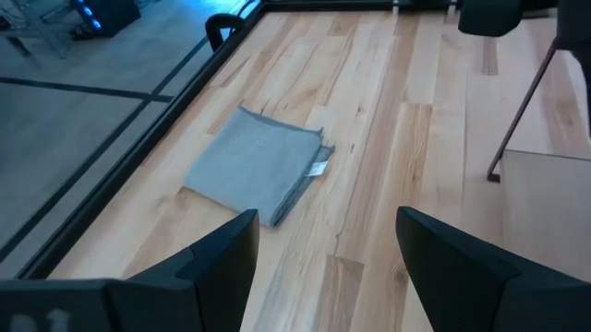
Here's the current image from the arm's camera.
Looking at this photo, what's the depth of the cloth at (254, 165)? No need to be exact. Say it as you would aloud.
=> Forty centimetres
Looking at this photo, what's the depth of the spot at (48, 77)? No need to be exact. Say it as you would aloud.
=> Two hundred seventy-six centimetres
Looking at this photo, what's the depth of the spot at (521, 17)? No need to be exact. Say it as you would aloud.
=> Twenty centimetres
